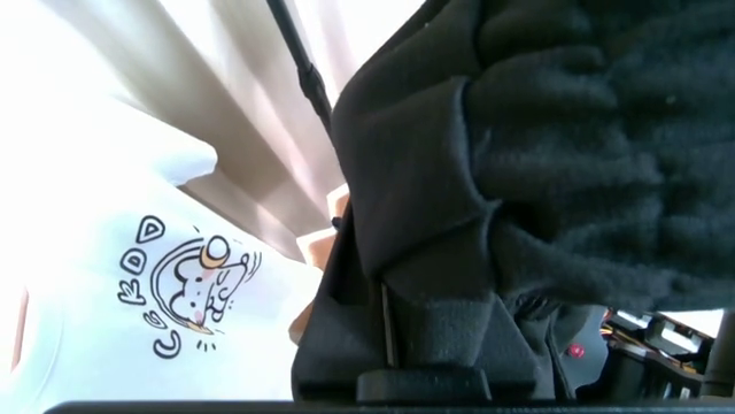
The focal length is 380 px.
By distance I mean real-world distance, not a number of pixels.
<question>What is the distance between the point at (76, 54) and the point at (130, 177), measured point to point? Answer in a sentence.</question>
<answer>Taking depth into account, the point at (76, 54) and the point at (130, 177) are 228 mm apart.</answer>
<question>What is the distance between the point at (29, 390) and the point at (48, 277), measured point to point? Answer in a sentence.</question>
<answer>Taking depth into account, the point at (29, 390) and the point at (48, 277) are 91 mm apart.</answer>
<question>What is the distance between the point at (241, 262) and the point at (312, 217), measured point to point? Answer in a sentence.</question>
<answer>Taking depth into account, the point at (241, 262) and the point at (312, 217) are 668 mm apart.</answer>
